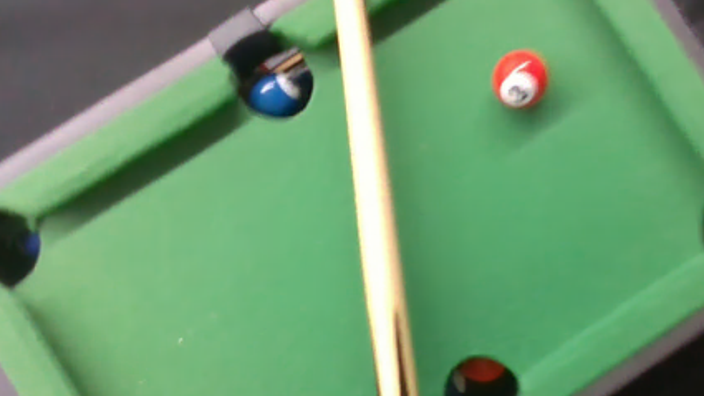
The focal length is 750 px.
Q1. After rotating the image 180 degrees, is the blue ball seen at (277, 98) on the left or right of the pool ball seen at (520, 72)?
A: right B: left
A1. A

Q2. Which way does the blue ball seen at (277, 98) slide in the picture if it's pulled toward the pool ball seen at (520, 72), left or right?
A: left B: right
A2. B

